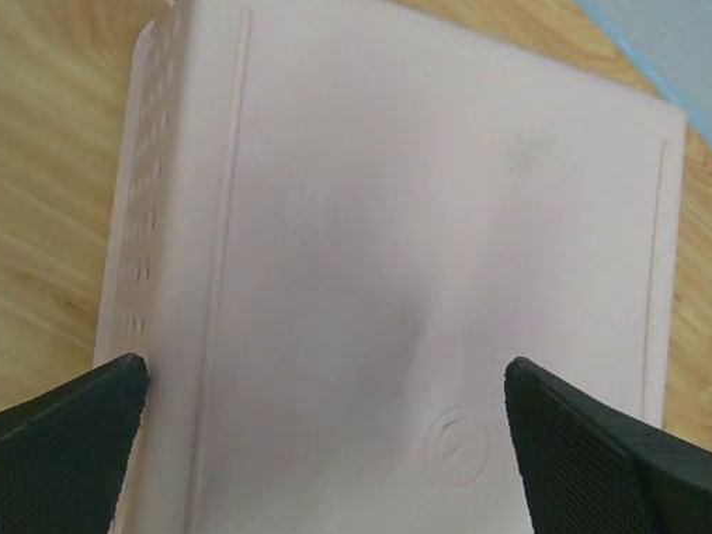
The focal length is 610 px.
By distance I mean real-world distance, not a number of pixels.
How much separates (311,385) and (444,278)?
52 millimetres

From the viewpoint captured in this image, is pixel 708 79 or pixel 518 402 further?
pixel 708 79

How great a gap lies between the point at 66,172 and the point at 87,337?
0.199ft

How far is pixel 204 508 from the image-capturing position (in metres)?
0.152

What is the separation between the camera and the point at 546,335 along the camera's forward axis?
200 mm

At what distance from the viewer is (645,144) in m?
0.218

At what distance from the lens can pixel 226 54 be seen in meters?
0.160

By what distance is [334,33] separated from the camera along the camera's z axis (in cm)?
17.2

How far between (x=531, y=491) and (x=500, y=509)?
2.91 inches

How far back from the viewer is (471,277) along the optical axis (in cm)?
18.9

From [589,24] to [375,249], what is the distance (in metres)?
0.232

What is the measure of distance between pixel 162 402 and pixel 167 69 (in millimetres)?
95

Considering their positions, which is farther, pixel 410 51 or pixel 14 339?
pixel 14 339

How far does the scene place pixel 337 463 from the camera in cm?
16.8

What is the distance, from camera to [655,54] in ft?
1.102

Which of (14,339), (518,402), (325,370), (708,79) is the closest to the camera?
(518,402)

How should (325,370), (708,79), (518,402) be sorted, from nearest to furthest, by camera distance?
(518,402) → (325,370) → (708,79)

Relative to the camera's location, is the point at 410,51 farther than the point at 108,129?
No

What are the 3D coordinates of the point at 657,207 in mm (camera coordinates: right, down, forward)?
(109, -21, 220)

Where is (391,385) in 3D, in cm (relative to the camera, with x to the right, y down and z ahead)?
(1.0, 3.5, 17.6)

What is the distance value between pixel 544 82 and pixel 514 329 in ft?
0.268

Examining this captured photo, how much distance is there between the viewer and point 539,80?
0.200m

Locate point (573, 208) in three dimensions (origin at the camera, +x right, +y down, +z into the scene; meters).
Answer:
(0.073, -0.019, 0.205)
